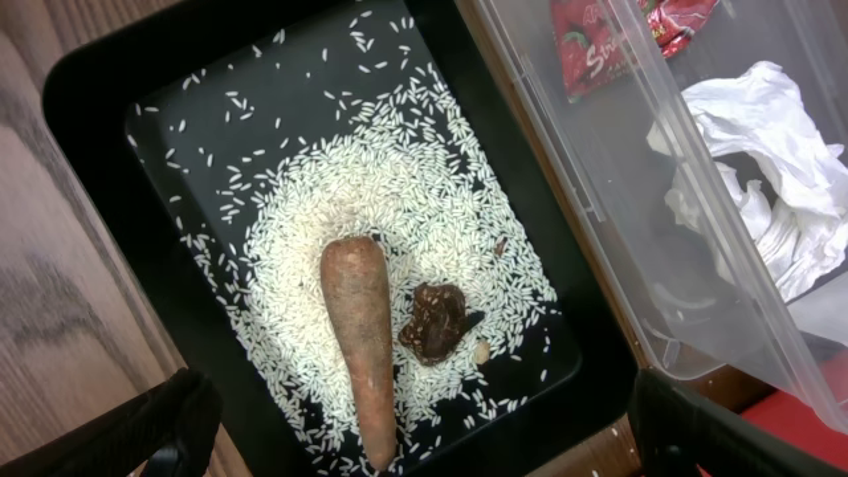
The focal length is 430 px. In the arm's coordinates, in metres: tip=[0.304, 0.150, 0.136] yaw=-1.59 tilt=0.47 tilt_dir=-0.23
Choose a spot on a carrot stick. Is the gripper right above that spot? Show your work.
Carrot stick: pixel (362, 333)
Spot straight below the gripper: (395, 300)
Error right in the image ≈ -0.018 m
Error up in the image ≈ -0.011 m
Image right, in the arm's axes = (cos(yaw), sin(yaw)) = (cos(-1.59), sin(-1.59)) = (-0.019, -1.000)
Image up, in the arm's axes = (-sin(yaw), cos(yaw)) = (1.000, -0.019)
Move = error right × image right + error up × image up = -0.018 × (-0.019, -1.000) + (-0.011) × (1.000, -0.019) = (-0.011, 0.018) m
Goal = tip + move = (0.304, 0.150) + (-0.011, 0.018) = (0.293, 0.168) m
Distance to move = √((-0.011)² + 0.018²) = 0.021 m
Lined up (within 0.02 m)? 0.021 ≥ 0.02, so no
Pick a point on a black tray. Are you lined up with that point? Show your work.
Black tray: pixel (92, 93)
Spot straight below the gripper: (395, 300)
Error right in the image ≈ -0.144 m
Error up in the image ≈ 0.102 m
Image right, in the arm's axes = (cos(yaw), sin(yaw)) = (cos(-1.59), sin(-1.59)) = (-0.019, -1.000)
Image up, in the arm's axes = (-sin(yaw), cos(yaw)) = (1.000, -0.019)
Move = error right × image right + error up × image up = -0.144 × (-0.019, -1.000) + 0.102 × (1.000, -0.019) = (0.105, 0.142) m
Goal = tip + move = (0.304, 0.150) + (0.105, 0.142) = (0.409, 0.292) m
Distance to move = √(0.105² + 0.142²) = 0.177 m
Lined up (within 0.02 m)? 0.177 ≥ 0.02, so no
